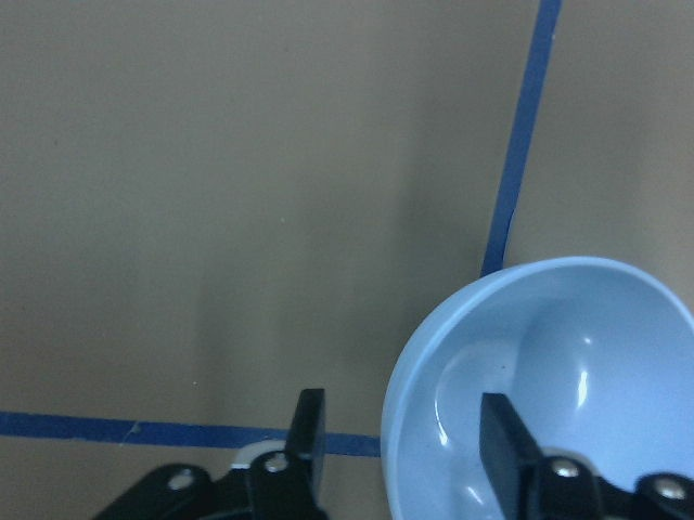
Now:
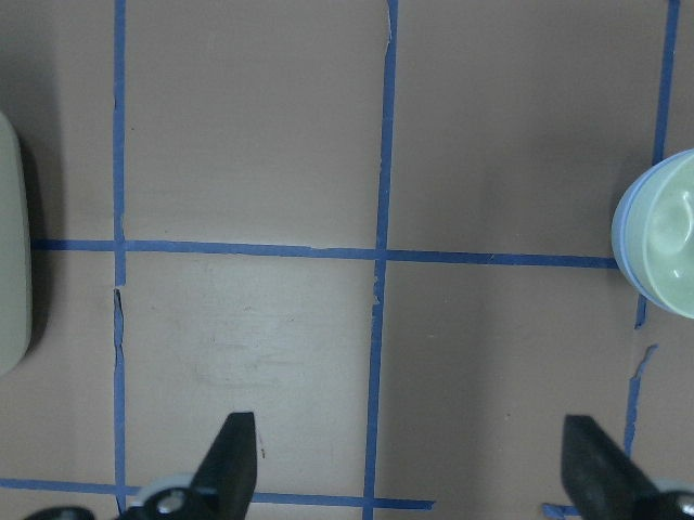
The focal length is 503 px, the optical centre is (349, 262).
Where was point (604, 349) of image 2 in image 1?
out of view
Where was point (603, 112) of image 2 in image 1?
[390, 146]
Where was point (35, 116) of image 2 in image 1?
out of view
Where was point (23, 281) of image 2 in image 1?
out of view
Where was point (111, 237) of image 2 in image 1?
out of view
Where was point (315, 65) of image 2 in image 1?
out of view
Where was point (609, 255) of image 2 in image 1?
[378, 432]
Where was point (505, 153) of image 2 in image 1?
[175, 205]
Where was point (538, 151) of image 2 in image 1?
[249, 209]
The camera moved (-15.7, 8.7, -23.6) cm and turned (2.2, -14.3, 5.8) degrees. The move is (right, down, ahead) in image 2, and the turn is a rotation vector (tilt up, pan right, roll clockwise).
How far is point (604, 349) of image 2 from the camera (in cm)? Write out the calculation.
Same point in image 1: out of view, so can't triangulate
Estimated depth ~ 46.1 cm
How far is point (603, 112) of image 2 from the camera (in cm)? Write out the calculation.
Same point in image 1: (390, 146)
Lens distortion: small
Without the rotation = (390, 146) rotated by (-2.2, 14.3, -5.8) degrees = (509, 151)
Shift in x = 509 - 603 = -94 px
Pixels from centre = 509 - 349 = 160 px
Depth = (focal length * move right - pixels from centre * move ahead) / shift = (503 * (-15.7) - 160 * (-23.6)) / (-94) = (-7897.1 - (-3776)) / (-94) = -4121.1 / (-94) = 43.8 cm
